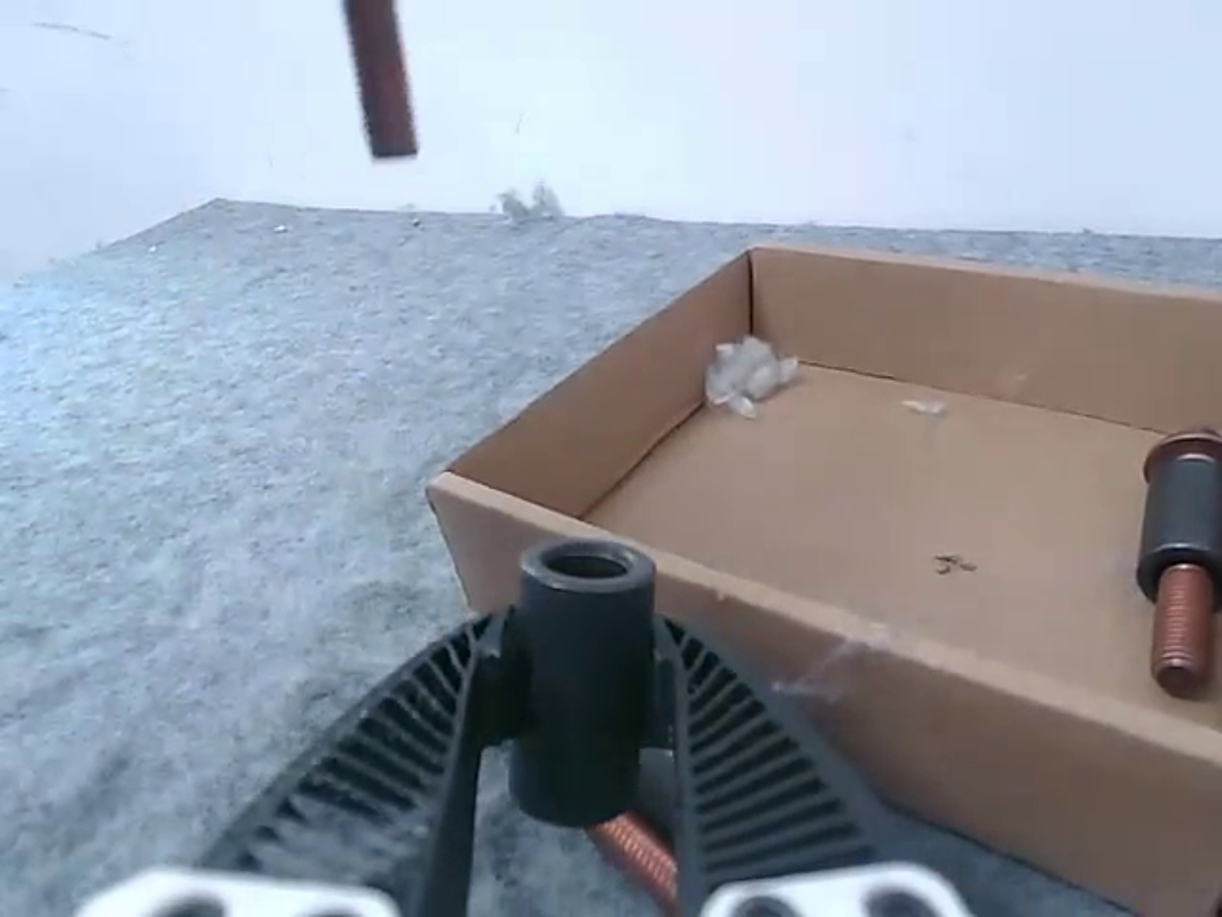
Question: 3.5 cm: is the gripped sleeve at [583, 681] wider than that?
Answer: no

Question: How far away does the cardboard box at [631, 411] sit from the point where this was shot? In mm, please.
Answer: Close to 251 mm.

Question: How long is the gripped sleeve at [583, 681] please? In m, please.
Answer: Around 0.039 m long.

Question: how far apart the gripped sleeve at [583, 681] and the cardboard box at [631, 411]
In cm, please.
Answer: They're about 14.6 cm apart.

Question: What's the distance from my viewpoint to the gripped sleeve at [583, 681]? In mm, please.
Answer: I'd estimate 111 mm.

